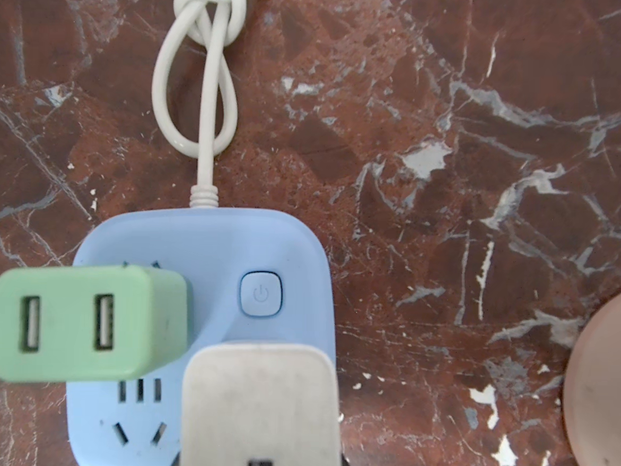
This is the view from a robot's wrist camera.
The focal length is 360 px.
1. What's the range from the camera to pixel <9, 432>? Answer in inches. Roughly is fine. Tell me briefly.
The camera is 5 in from pixel <9, 432>.
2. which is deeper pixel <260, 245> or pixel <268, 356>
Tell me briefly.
Pixel <260, 245> is further away.
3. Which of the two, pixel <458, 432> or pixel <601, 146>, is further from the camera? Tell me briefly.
The more distant is pixel <601, 146>.
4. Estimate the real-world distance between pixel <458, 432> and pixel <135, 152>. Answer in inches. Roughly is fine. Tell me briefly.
7 in or so.
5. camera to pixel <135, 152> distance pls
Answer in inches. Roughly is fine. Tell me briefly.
Approximately 6 in.
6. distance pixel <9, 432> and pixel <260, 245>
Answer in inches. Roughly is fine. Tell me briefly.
roughly 5 in
